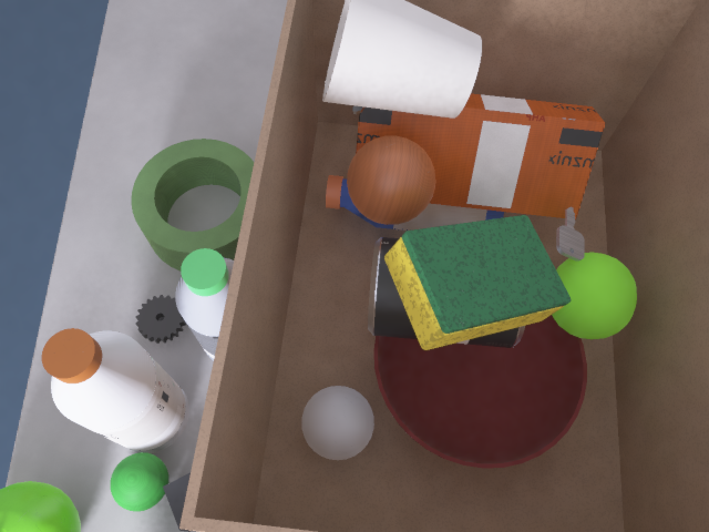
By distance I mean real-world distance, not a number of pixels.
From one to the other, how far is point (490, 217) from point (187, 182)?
0.933 feet

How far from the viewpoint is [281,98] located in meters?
0.415

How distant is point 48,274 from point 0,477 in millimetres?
373

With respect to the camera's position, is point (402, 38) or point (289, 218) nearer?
point (402, 38)

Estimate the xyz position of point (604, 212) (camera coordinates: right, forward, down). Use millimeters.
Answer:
(241, 617, -52)

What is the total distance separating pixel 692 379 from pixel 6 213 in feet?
4.185

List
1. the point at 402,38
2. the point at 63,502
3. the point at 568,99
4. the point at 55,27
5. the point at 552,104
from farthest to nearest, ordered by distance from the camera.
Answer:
1. the point at 55,27
2. the point at 568,99
3. the point at 552,104
4. the point at 63,502
5. the point at 402,38

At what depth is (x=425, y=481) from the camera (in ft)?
1.680

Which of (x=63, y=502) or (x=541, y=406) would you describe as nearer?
(x=63, y=502)

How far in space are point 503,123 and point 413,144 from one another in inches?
3.01

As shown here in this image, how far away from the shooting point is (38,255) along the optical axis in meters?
1.247

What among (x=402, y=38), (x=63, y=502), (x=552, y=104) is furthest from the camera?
(x=552, y=104)

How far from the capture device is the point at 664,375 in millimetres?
462

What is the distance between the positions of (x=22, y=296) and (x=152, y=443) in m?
0.866

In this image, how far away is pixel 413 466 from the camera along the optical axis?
1.695 ft

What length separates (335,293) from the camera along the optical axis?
0.576 metres

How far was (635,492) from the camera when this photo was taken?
1.601 feet

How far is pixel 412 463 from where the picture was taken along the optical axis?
20.37 inches

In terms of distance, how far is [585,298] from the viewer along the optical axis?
1.498 ft

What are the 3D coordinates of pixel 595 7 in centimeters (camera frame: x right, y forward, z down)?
(18.3, 48.6, -19.7)

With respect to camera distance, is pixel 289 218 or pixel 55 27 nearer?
pixel 289 218

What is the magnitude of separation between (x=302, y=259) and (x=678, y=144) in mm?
322

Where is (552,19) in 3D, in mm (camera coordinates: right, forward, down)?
(155, 501, -193)
